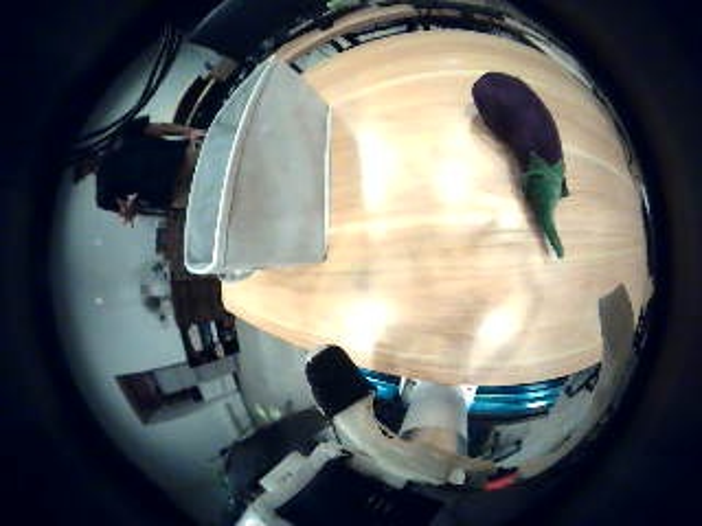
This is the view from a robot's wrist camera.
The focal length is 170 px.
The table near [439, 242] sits 0.179 m from the camera.
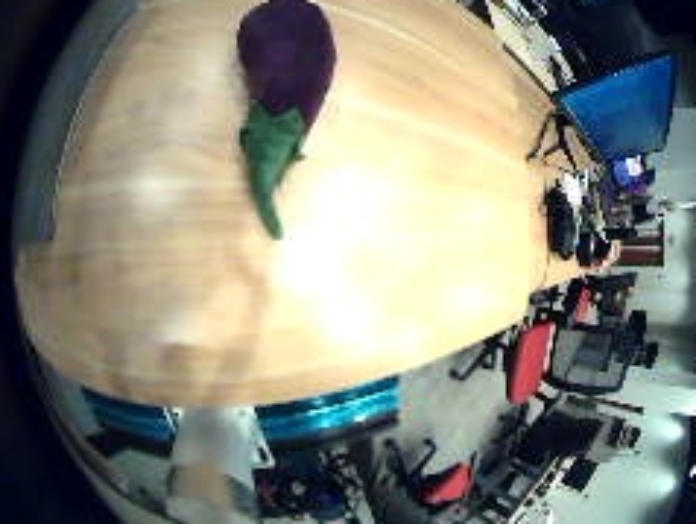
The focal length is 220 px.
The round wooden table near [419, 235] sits 0.255 m from the camera.
